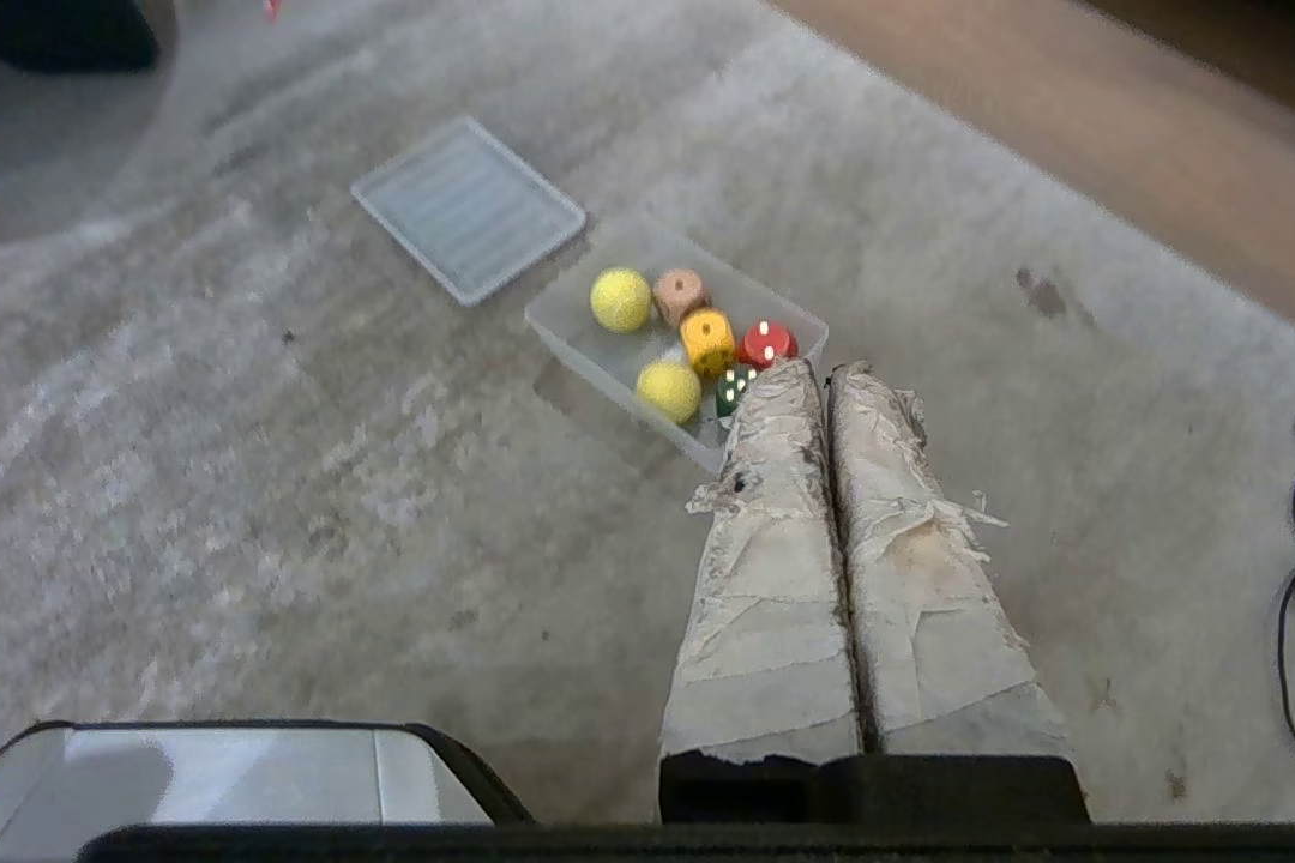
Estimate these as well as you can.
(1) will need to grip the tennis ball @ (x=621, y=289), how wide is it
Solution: 6.5 cm
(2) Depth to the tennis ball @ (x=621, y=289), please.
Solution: 79.9 cm
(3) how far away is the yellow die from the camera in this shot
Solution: 77.9 cm
